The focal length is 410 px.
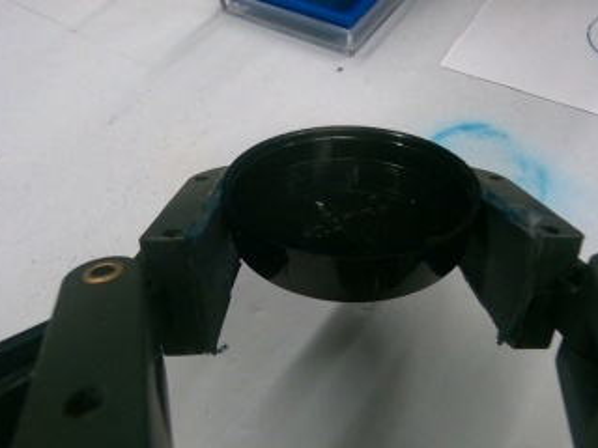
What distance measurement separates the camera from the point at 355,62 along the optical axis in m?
0.19

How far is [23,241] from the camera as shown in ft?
0.56

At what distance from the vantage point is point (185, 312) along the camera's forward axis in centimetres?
7.6

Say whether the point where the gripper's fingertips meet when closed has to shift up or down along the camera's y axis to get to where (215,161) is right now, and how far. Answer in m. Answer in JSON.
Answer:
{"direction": "up", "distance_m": 0.022}

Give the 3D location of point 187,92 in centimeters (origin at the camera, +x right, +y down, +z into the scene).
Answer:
(-5.4, -6.4, 20.1)

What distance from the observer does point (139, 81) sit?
0.695 ft

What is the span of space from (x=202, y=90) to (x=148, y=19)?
78 mm

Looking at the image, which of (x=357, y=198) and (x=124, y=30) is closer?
(x=357, y=198)

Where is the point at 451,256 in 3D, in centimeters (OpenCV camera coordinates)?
(3.0, 0.6, 7.7)

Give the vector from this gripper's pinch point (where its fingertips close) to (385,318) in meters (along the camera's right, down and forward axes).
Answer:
(0.017, 0.035, 0.023)

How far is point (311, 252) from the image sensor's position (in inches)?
2.81

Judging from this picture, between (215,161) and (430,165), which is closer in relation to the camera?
(430,165)

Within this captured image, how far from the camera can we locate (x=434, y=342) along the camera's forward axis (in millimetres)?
124

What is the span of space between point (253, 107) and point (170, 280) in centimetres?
13.1

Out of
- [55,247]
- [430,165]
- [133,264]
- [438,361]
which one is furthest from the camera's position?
[55,247]

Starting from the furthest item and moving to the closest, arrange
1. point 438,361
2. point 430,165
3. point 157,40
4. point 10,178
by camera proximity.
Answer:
point 157,40
point 10,178
point 438,361
point 430,165

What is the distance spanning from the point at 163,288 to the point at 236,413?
0.07 m

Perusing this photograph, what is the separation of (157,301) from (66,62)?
0.21 metres

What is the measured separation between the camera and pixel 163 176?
0.18m

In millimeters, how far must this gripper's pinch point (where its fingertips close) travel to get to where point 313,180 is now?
10

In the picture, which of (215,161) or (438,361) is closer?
(438,361)

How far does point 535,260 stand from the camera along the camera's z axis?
0.07 m

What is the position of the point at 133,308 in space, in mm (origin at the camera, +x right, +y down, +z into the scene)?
(-25, 13, 64)

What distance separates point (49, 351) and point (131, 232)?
11.3 cm

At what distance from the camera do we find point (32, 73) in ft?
0.76

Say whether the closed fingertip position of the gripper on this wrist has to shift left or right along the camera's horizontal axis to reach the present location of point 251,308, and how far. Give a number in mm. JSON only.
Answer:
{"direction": "left", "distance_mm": 27}

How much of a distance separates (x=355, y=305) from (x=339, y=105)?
3.64 inches
